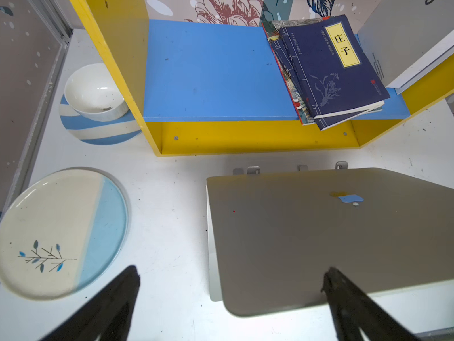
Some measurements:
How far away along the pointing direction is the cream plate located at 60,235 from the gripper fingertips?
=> 19.2 cm
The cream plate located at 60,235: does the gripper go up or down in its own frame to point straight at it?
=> down
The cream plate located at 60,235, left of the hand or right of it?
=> left
